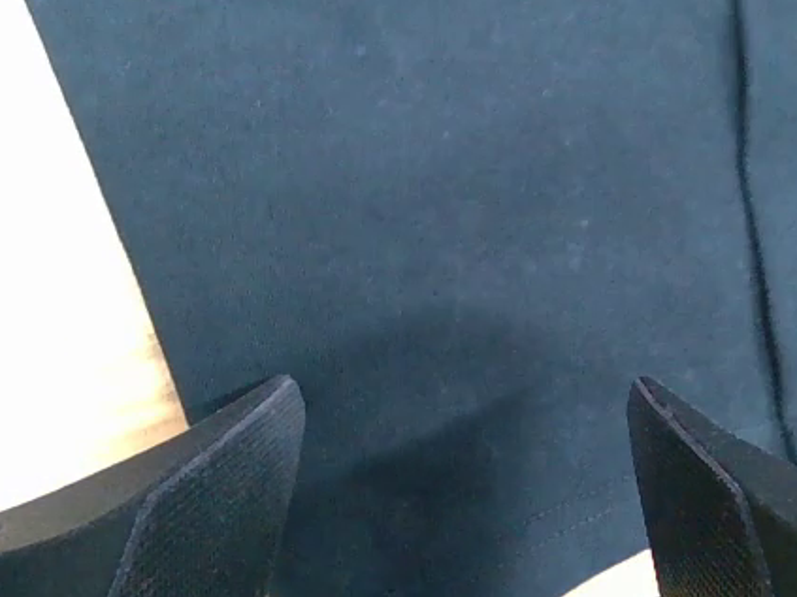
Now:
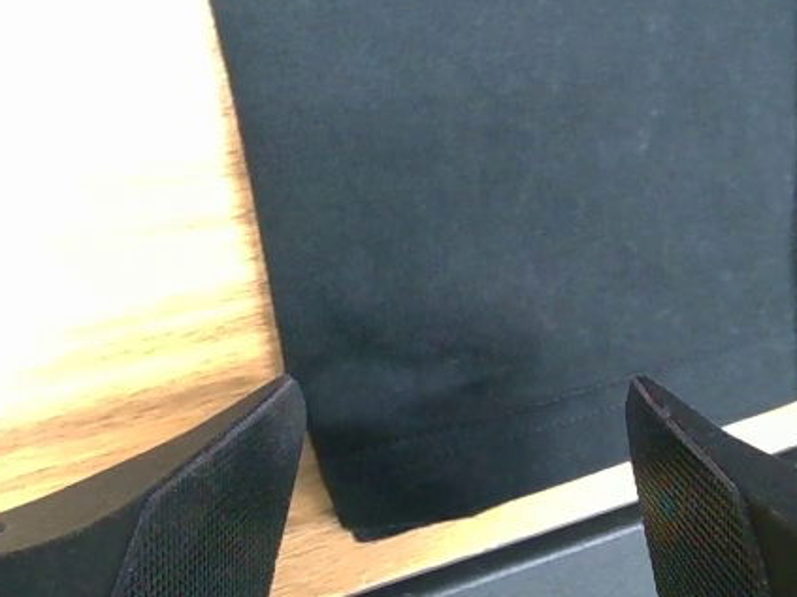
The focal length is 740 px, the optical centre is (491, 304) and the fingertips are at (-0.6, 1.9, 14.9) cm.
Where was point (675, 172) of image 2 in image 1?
[615, 279]
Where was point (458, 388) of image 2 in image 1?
[416, 531]
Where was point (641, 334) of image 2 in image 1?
[600, 446]
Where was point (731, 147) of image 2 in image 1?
[674, 244]
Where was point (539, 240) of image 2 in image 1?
[475, 368]
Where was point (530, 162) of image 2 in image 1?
[454, 294]
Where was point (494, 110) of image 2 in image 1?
[409, 247]
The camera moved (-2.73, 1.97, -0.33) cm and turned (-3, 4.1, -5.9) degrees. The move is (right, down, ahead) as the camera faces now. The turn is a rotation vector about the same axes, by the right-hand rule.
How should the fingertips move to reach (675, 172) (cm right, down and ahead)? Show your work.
In image 1: (615, 279)
Lens distortion: small
With the camera's turn undone = (615, 279) rotated by (3, -4.1, 5.9) degrees = (565, 251)
Disparity in x = 565 - 675 = -110 px
Pixels from centre = 565 - 491 = 74 px
Depth = (focal length * move right - pixels from centre * move ahead) / disparity = (740 * (-2.73) - 74 * (-0.33)) / (-110) = (-2020.2 - (-24.42)) / (-110) = -1995.78 / (-110) = 18.1 cm
Right of the camera = (x - centre x) * depth / focal length = (675 - 491) * 18.1 / 740 = 4.5 cm
Down from the camera = (y - centre y) * depth / focal length = (172 - 304) * 18.1 / 740 = -3.2 cm
From the fingertips = (right, down, depth) - fingertips = (4.5, -3.2, 18.1) - (-0.6, 1.9, 14.9) = (5.1, -5.1, 3.2) cm
Between the fingers? no
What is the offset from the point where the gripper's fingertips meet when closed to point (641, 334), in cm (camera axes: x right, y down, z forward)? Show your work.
In image 1: (600, 446)
Lens distortion: small
With the camera's turn undone = (600, 446) rotated by (3, -4.1, 5.9) degrees = (533, 413)
Disparity in x = 533 - 641 = -108 px
Pixels from centre = 533 - 491 = 42 px
Depth = (focal length * move right - pixels from centre * move ahead) / disparity = (740 * (-2.73) - 42 * (-0.33)) / (-108) = (-2020.2 - (-13.86)) / (-108) = -2006.34 / (-108) = 18.6 cm
Right of the camera = (x - centre x) * depth / focal length = (641 - 491) * 18.6 / 740 = 3.8 cm
Down from the camera = (y - centre y) * depth / focal length = (334 - 304) * 18.6 / 740 = 0.8 cm
From the fingertips = (right, down, depth) - fingertips = (3.8, 0.8, 18.6) - (-0.6, 1.9, 14.9) = (4.4, -1.1, 3.7) cm
Between the fingers? no
